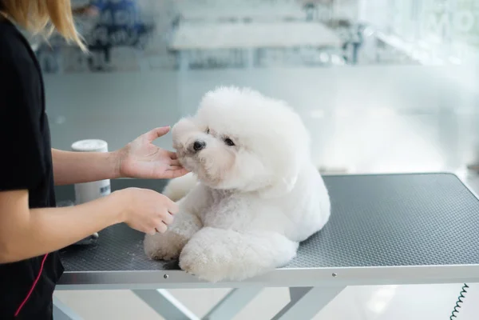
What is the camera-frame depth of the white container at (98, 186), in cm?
164.7
